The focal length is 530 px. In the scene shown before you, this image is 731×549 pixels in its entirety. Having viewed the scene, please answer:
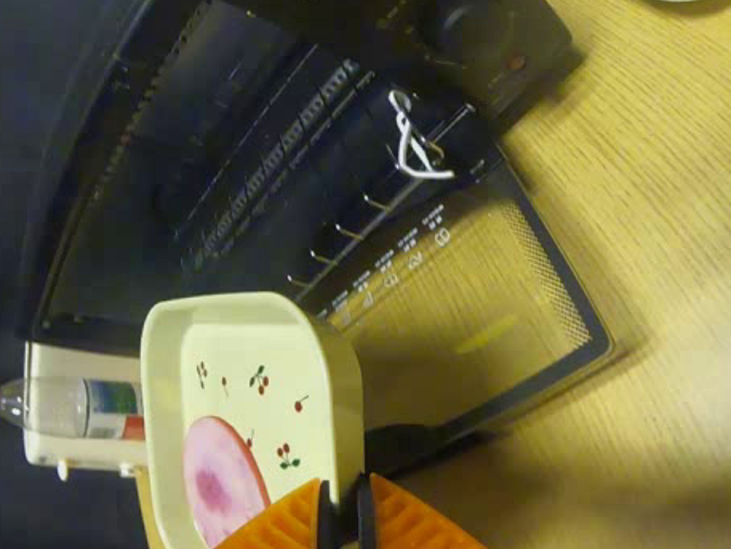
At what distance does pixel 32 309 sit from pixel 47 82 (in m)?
0.42

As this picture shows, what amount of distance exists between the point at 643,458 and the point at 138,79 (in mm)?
259

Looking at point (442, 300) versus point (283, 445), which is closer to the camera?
point (283, 445)

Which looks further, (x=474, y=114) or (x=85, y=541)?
(x=85, y=541)

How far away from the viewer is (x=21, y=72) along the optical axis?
460 millimetres

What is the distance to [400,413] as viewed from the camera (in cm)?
21.9

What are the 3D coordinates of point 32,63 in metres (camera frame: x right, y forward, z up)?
(-0.387, 0.459, 0.283)

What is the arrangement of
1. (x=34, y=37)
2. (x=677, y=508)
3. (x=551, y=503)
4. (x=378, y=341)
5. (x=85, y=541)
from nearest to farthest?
(x=677, y=508) → (x=551, y=503) → (x=378, y=341) → (x=34, y=37) → (x=85, y=541)

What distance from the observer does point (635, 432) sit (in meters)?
0.18

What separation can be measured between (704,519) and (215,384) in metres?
0.21

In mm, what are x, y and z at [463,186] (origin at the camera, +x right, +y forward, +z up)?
(43, 218, 43)

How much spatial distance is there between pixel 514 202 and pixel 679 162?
0.08 meters

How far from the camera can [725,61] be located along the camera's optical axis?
0.17 metres

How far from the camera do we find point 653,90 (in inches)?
7.60

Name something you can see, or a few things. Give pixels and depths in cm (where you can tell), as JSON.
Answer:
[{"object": "oven", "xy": [301, 84]}, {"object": "pink food", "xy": [223, 480], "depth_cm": 18.9}]

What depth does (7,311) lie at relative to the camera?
0.65 m

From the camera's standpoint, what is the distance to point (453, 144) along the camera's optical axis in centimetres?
21.6

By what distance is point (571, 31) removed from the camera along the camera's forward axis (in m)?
0.23
